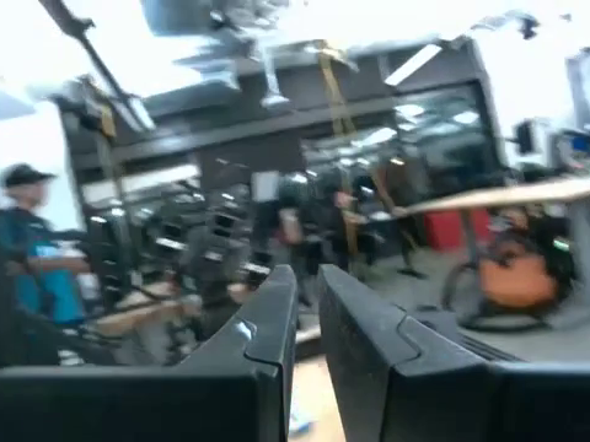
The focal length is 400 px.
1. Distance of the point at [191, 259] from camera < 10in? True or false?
false
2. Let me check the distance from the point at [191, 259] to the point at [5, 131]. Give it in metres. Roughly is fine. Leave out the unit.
3.03
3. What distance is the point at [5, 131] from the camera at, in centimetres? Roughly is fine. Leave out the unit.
277
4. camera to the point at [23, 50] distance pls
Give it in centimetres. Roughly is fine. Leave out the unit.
298
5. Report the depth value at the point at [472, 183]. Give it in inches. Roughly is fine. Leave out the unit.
203
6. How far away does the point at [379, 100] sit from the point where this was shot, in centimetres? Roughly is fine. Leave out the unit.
508
